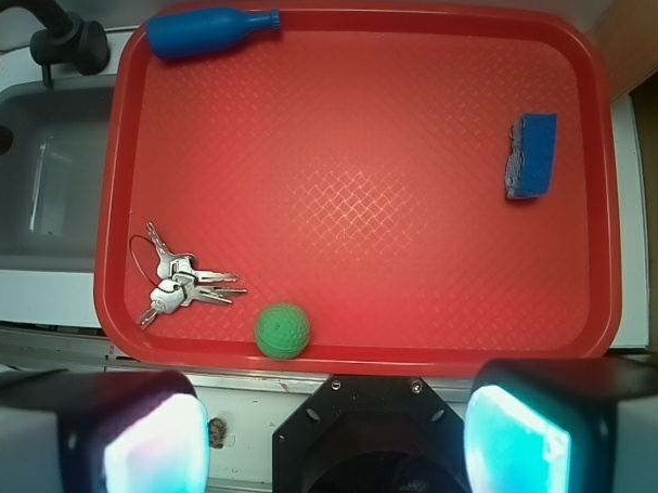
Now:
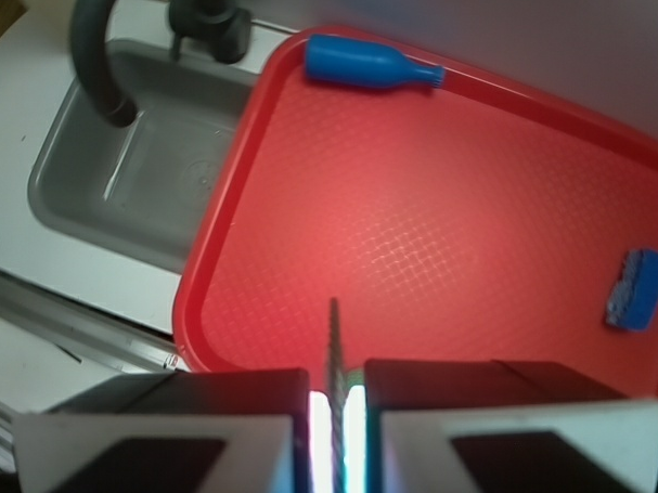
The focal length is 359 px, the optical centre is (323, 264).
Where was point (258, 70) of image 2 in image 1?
[116, 70]
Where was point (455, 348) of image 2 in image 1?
[365, 264]
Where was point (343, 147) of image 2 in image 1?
[211, 113]
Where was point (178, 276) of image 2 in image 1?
[98, 275]
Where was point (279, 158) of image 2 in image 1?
[156, 141]
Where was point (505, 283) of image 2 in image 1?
[396, 190]
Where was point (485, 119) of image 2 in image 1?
[336, 45]
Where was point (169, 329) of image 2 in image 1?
[98, 323]
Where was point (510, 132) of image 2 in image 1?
[363, 49]
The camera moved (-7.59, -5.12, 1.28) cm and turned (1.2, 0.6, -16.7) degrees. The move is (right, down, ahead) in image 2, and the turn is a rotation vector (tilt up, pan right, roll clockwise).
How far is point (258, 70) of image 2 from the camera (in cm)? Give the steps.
Match in image 1: (116, 70)
Lens distortion: too large to triangulate
Estimated depth ≈ 30.5 cm
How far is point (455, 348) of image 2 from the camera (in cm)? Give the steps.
Match in image 1: (365, 264)
Lens distortion: small
With the camera's turn undone = (365, 264) rotated by (-1.2, -0.6, 16.7) degrees = (358, 283)
Disparity in x = 358 - 455 = -97 px
Pixels from centre = 358 - 323 = 35 px
Depth = (focal length × move right - pixels from centre × move ahead) / disparity = (359 × (-7.59) - 35 × 1.28) / (-97) = (-2724.81 - 44.8) / (-97) = -2769.61 / (-97) = 28.6 cm
